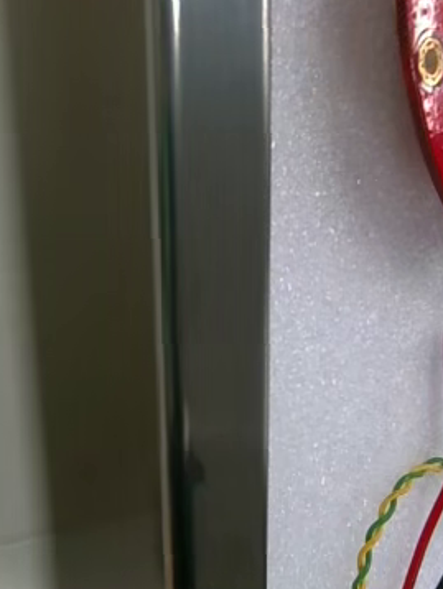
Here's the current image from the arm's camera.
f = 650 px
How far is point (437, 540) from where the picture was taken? It's about 16.2 cm away.
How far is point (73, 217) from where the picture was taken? It's about 9.9 cm away.
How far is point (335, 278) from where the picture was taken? It's about 13.1 cm away.
